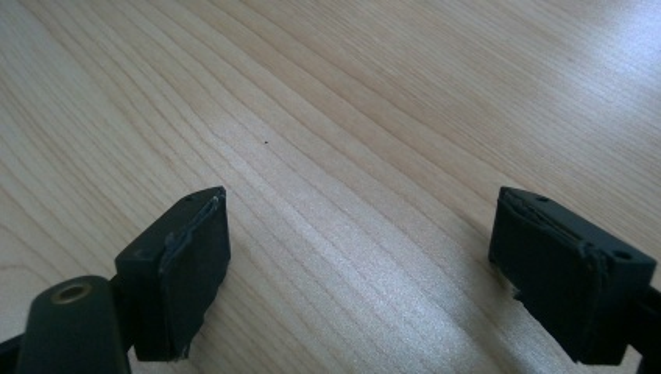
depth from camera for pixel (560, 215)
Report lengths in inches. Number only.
2.7

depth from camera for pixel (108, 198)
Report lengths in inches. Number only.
4.4

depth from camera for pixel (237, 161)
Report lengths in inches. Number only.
4.7

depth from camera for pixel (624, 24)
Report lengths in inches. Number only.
6.0

